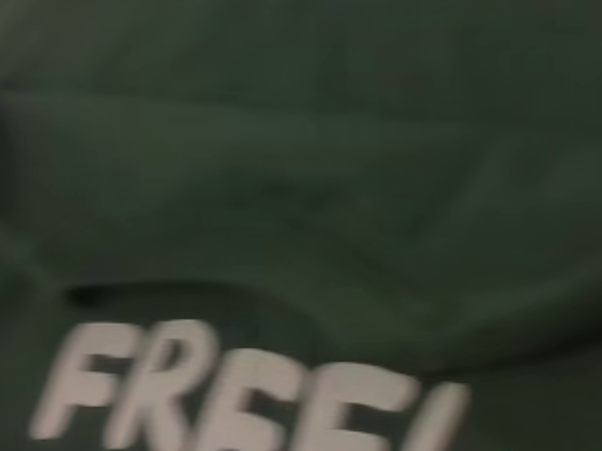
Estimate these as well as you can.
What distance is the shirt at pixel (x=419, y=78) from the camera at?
40.8 centimeters
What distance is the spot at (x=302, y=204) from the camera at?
41.0 centimeters
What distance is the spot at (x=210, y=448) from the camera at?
37.9 centimeters
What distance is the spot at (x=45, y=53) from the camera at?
54.4 centimeters
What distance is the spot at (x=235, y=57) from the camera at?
46.9 centimeters
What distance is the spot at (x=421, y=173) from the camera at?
38.7 centimeters
